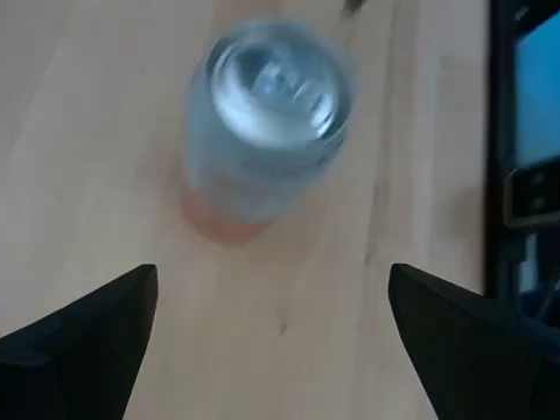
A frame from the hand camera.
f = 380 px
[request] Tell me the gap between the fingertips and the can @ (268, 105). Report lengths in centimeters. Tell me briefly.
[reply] 6.2 cm.
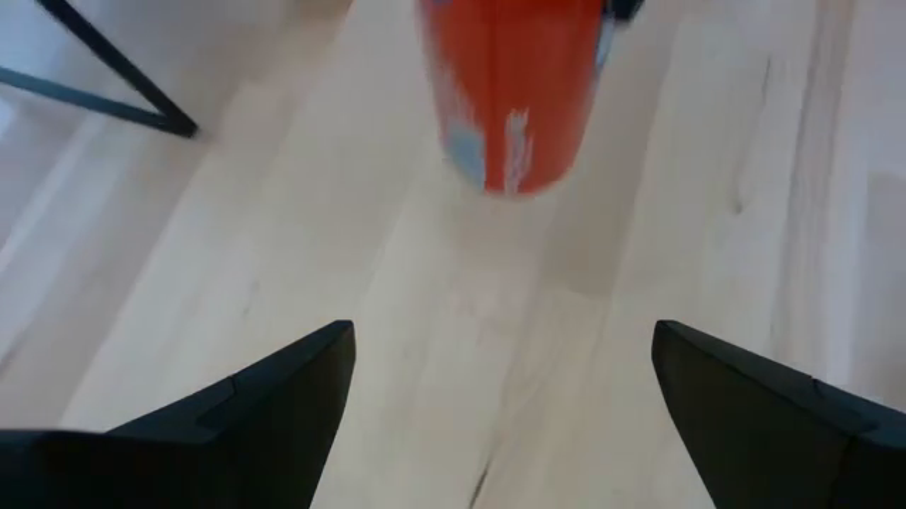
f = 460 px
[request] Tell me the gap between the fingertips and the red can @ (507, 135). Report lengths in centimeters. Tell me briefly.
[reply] 8.6 cm.
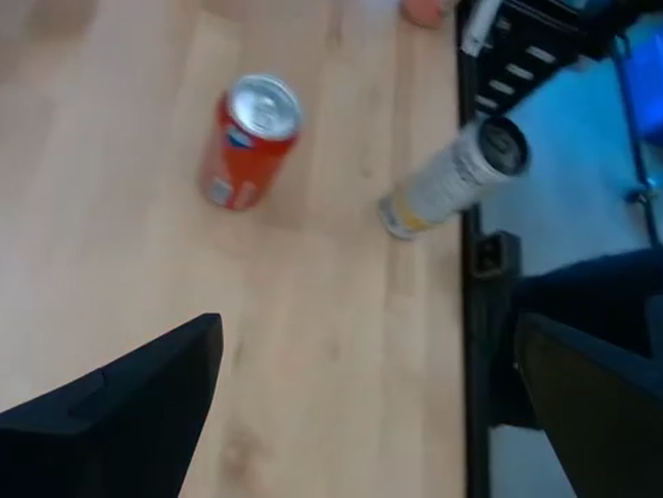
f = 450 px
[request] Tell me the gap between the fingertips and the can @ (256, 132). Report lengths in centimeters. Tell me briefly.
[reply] 23.6 cm.
